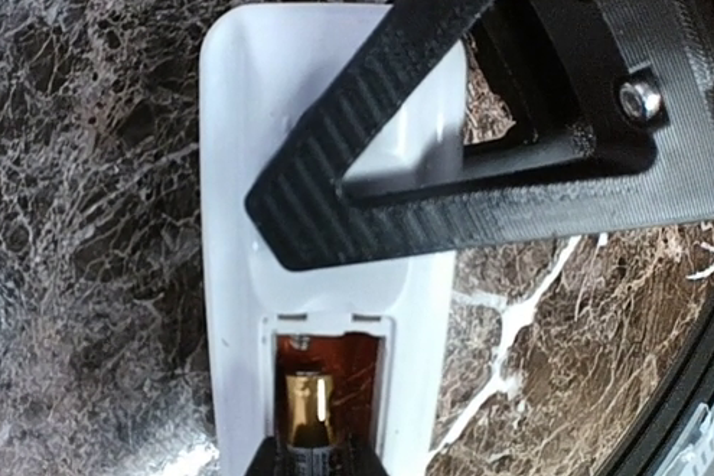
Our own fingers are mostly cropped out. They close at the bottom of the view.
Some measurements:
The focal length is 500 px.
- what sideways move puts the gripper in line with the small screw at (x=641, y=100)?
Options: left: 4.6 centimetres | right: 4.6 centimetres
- right: 4.6 centimetres
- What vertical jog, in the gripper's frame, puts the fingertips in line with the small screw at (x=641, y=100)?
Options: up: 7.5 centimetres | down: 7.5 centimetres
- up: 7.5 centimetres
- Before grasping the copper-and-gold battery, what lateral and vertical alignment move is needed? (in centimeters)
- left: 0.2 centimetres; up: 1.1 centimetres
